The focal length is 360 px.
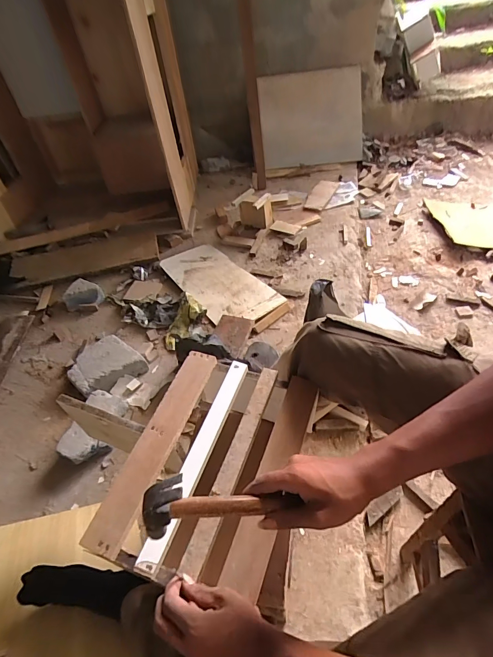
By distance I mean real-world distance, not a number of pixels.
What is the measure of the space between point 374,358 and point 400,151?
196.6 centimetres

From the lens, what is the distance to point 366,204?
69.61 inches

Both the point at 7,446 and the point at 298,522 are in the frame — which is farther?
the point at 7,446

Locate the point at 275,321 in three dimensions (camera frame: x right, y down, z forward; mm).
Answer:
(102, -27, 1259)

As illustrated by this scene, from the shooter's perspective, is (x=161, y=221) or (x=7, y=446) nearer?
(x=7, y=446)

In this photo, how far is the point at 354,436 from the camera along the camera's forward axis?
3.107ft

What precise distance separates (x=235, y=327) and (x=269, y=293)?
21.3cm

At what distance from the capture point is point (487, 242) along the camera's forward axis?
4.855 feet

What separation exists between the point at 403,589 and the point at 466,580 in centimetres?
45.4

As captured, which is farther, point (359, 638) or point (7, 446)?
point (7, 446)

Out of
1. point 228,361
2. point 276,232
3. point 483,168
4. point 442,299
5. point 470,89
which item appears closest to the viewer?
point 228,361

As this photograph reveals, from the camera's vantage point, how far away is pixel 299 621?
69.5cm

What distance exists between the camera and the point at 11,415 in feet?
3.636

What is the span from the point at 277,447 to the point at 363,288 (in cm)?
98.8

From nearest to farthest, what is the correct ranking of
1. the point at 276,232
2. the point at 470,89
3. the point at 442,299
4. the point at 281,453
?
the point at 281,453, the point at 442,299, the point at 276,232, the point at 470,89

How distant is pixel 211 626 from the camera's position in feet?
1.235

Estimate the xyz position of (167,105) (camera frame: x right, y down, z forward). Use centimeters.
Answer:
(-34.2, -96.4, 153.4)

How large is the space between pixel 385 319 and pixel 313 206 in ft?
2.412

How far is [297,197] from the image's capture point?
1793 millimetres

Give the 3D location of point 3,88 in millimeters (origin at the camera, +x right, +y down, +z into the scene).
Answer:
(-1251, -1237, 1831)

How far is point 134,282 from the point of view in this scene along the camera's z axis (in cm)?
148.6

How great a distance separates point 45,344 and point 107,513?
0.999m

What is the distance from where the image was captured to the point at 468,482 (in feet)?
1.474
